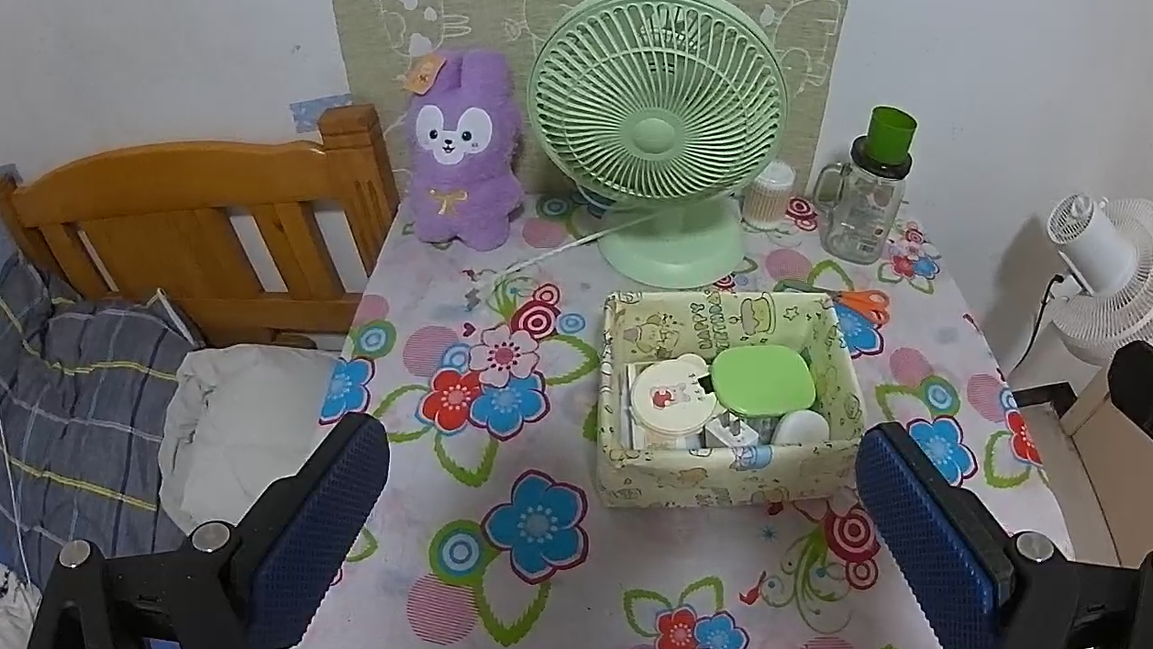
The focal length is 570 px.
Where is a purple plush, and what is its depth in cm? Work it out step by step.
Pixel: (466, 192)
Opposite edges: (464, 53), (466, 244)
Size in pixels = sqrt((466 - 464)^2 + (244 - 53)^2) = 191 px
Physical size: about 21.9 cm
Distance = focal length * physical size / size in pixels = 570 * 21.9 / 191 = 65.4 cm
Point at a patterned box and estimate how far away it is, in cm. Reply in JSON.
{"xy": [659, 325], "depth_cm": 48.2}
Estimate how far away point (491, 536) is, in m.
0.398
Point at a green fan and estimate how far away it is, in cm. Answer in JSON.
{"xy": [655, 96], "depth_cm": 41.3}
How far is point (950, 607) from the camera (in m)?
0.064
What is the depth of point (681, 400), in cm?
45.4
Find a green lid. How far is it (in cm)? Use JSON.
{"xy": [889, 134], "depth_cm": 53.4}
